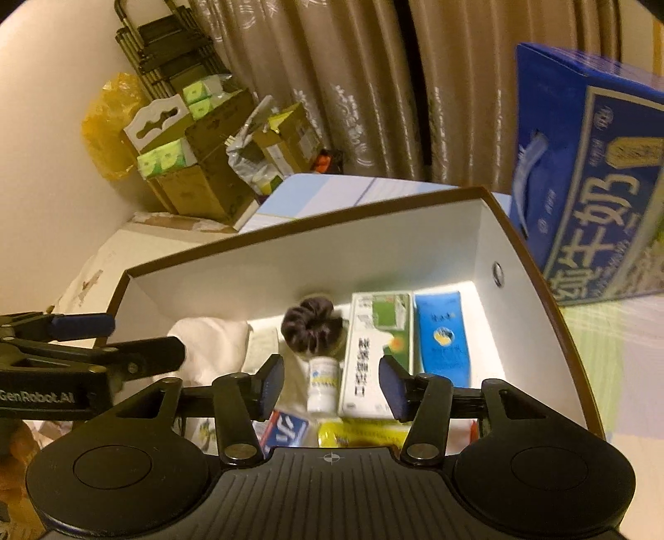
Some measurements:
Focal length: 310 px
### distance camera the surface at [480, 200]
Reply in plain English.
The surface at [480, 200] lies at roughly 215 millimetres from the camera.

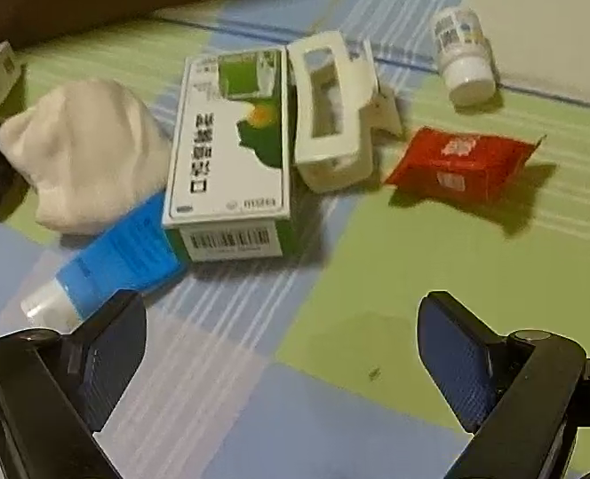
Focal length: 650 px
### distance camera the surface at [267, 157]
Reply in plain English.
The surface at [267, 157] lies at roughly 294 millimetres from the camera.

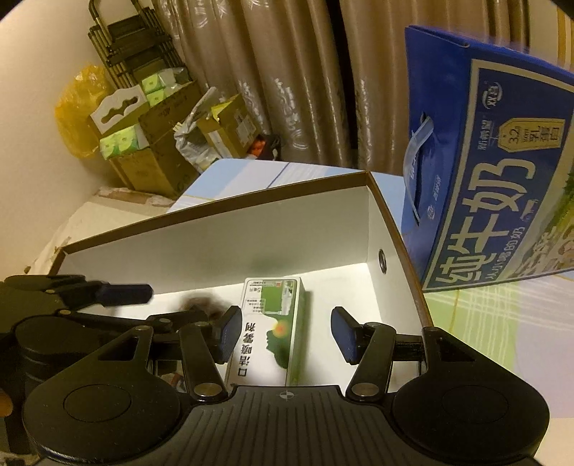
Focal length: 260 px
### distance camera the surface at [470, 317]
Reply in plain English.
The surface at [470, 317] lies at roughly 209 millimetres from the camera.

